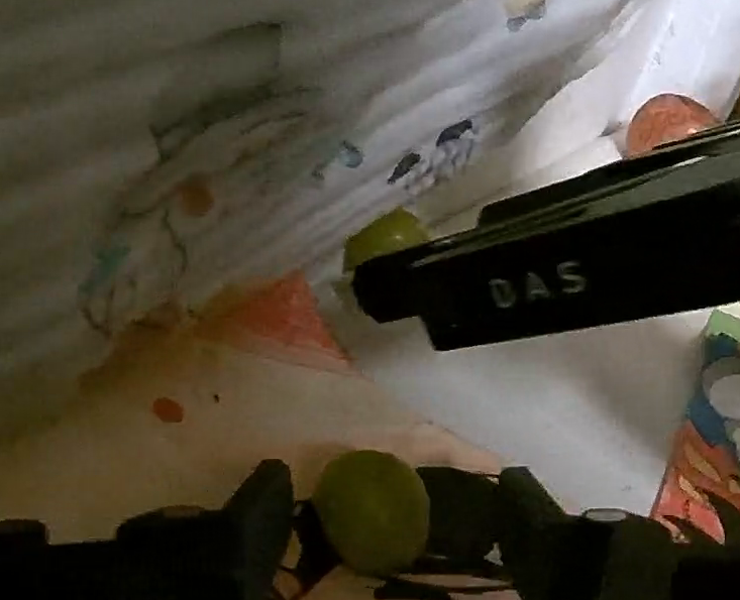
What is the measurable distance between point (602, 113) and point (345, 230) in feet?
0.982

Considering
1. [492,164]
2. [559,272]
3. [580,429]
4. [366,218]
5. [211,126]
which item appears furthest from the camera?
[492,164]

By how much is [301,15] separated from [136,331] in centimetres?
6.5

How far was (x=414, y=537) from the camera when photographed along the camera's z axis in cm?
15.8

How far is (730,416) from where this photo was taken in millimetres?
255

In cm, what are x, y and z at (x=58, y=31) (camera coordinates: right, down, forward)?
(-3.6, -3.0, 7.6)

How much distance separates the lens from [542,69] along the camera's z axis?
22.2 cm

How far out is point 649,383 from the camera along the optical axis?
10.23 inches

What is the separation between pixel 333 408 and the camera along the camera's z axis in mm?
192

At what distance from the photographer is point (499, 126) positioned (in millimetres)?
222

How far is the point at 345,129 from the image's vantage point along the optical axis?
0.517ft

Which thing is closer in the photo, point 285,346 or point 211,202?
point 211,202

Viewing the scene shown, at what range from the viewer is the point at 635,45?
1.398 ft

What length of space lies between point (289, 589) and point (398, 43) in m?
0.116

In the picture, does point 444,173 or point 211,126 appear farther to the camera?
point 444,173

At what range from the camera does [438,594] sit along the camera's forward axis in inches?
6.35

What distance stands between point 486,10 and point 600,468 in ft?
0.449

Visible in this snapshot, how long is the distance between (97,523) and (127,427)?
0.082 feet

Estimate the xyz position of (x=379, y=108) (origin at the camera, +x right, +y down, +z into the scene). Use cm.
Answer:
(0.2, -4.5, 17.3)

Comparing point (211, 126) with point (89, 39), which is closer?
point (89, 39)

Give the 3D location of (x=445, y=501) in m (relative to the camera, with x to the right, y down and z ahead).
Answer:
(0.019, 0.051, 0.185)

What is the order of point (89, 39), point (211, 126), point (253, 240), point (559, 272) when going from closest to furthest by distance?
point (89, 39)
point (211, 126)
point (559, 272)
point (253, 240)
